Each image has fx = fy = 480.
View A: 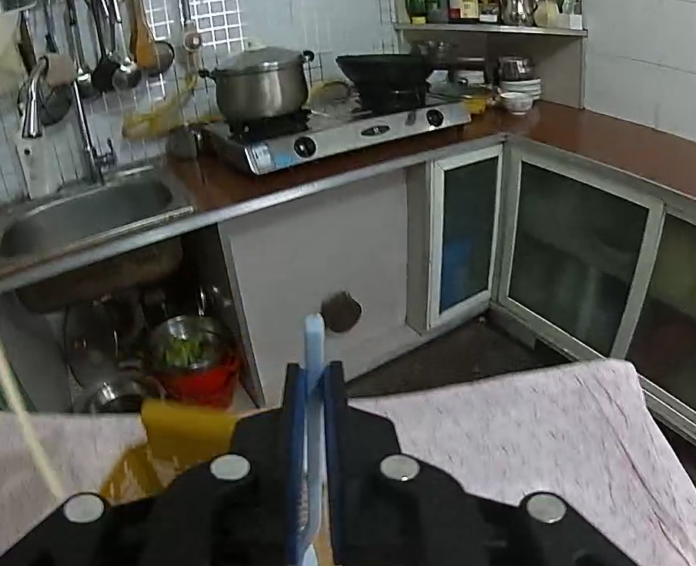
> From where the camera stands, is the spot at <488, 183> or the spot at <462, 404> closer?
the spot at <462, 404>
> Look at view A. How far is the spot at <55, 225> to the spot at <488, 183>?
1.25m
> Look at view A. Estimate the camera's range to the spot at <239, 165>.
1.10m
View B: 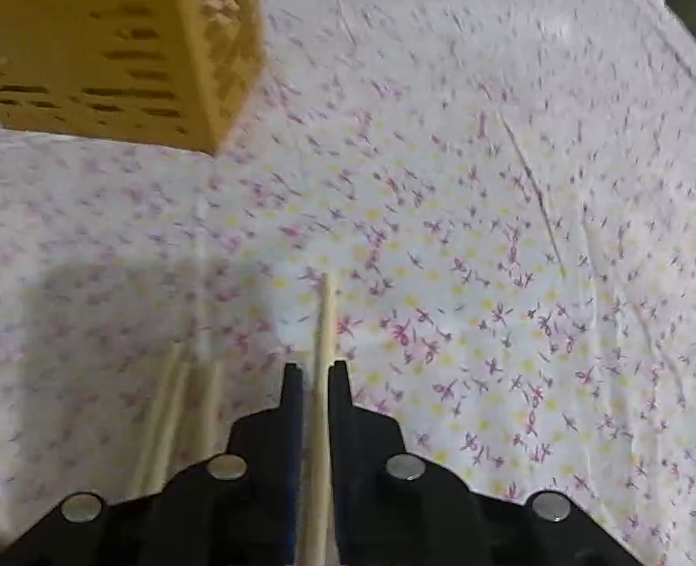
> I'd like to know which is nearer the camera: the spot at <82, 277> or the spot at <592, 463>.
the spot at <592, 463>
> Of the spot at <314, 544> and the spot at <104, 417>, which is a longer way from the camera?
the spot at <104, 417>
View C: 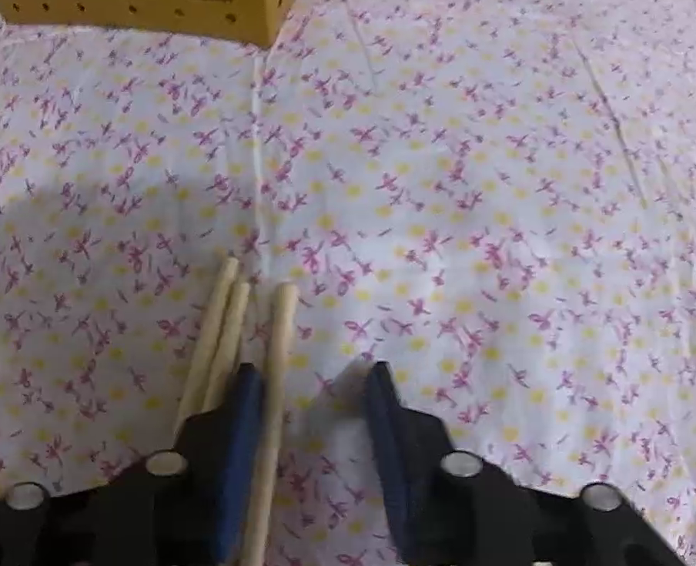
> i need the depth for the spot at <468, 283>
0.14m
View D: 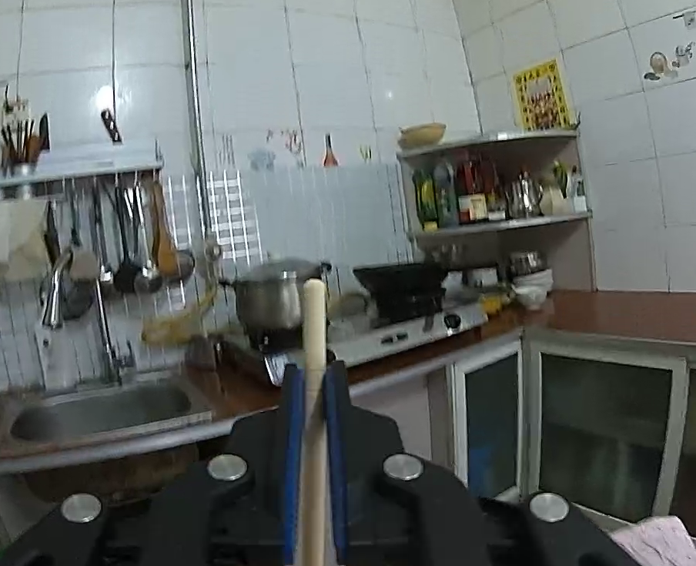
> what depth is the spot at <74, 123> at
1.24m
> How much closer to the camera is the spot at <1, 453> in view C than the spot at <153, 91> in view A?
1.16m
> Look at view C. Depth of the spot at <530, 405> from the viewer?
0.13m
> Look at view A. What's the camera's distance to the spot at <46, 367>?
1.21m
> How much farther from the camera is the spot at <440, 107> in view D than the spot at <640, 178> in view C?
1.85m
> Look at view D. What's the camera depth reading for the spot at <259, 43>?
1.56m
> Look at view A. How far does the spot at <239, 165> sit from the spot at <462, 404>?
0.83m
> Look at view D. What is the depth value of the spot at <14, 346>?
1.18m
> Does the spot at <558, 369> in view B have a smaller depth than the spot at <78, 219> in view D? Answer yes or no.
yes
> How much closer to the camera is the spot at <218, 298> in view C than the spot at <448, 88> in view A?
1.39m
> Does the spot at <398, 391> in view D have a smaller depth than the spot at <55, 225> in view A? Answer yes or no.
no
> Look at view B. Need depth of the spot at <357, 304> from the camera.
0.17m
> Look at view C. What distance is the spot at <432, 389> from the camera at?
0.13m
